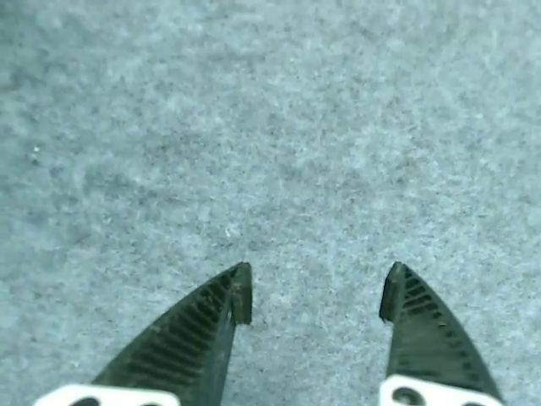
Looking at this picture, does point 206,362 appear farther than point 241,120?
No

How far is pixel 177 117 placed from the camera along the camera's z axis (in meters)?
0.126

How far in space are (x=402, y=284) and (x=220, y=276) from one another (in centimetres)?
5.3

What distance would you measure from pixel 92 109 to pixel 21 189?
0.112 feet

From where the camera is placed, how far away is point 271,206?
5.23 inches

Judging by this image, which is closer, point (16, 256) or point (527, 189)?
point (16, 256)

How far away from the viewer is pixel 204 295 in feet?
0.348

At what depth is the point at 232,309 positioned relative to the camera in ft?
0.348

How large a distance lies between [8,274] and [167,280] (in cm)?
5.0

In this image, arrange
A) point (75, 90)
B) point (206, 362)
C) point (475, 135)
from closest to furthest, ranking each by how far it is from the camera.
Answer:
point (206, 362) → point (75, 90) → point (475, 135)

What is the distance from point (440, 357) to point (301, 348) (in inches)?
2.63

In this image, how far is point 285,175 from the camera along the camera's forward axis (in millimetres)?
133

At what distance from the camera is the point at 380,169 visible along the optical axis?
137mm

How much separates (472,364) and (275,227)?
2.85 inches

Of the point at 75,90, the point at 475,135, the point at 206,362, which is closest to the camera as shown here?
the point at 206,362

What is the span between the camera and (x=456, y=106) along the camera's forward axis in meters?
0.139

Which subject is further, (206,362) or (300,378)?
(300,378)

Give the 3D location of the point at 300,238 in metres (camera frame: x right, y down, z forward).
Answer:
(0.007, 0.012, 0.136)

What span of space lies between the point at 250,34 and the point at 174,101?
0.110 ft

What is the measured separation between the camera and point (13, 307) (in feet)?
0.410

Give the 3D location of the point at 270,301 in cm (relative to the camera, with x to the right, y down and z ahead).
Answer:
(-0.4, 3.5, 13.7)

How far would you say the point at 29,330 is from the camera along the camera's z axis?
126 mm

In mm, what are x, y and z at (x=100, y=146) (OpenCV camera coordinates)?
(-58, -18, 123)
